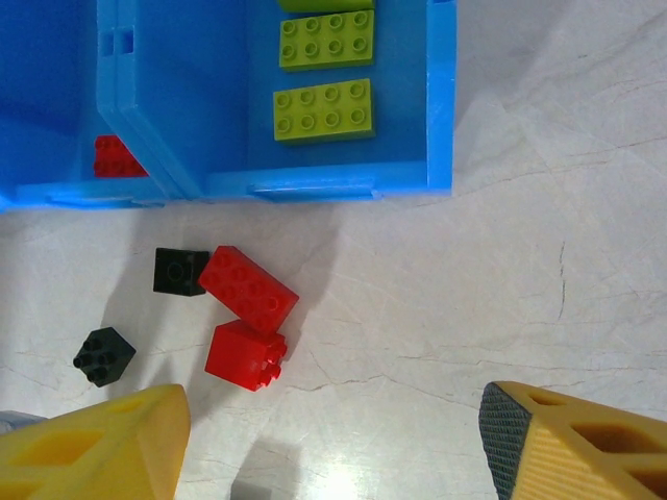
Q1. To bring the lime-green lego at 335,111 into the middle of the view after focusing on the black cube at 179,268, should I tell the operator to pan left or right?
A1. right

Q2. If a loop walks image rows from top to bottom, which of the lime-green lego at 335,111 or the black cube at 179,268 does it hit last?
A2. the black cube

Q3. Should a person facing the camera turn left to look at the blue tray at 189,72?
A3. no

